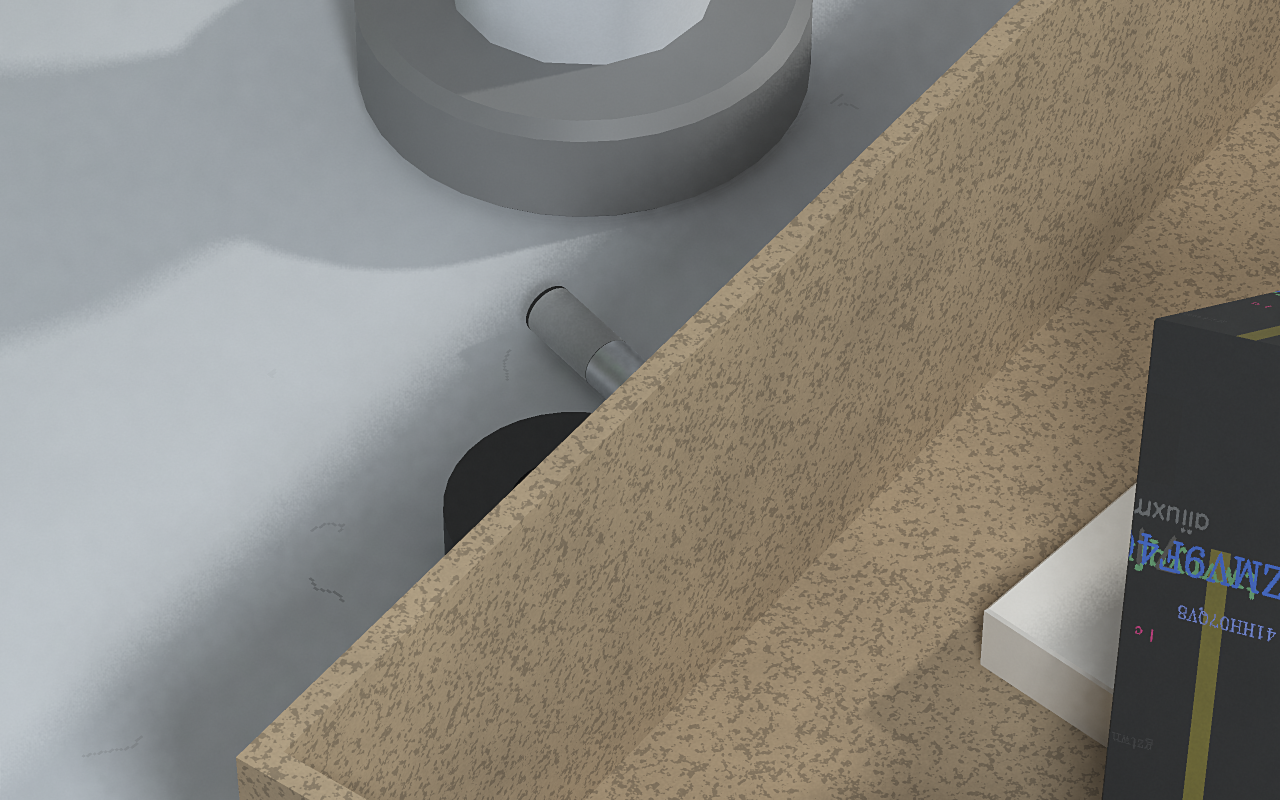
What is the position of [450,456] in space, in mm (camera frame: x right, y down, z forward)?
(-49, 15, 1326)

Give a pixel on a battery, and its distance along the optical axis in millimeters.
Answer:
(582, 340), 1337 millimeters

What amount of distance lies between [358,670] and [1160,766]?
18.1 cm

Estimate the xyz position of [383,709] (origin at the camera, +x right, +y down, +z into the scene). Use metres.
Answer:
(-0.056, 0.068, 1.128)

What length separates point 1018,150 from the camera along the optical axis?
129.1 cm

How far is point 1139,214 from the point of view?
137.9 cm

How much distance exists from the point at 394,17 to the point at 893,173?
211 mm

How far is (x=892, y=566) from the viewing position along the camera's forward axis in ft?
4.25

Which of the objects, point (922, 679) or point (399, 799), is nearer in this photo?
point (399, 799)

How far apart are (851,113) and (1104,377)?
123mm

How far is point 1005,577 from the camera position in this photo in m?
1.29

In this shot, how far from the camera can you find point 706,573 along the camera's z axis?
1243 mm

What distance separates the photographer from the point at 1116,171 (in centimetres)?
135.2

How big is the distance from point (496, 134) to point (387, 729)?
0.902 feet

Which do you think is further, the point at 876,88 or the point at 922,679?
the point at 876,88

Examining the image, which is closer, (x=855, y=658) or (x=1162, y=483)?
(x=1162, y=483)

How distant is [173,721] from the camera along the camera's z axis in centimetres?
126.2

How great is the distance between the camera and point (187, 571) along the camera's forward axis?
129.7 cm
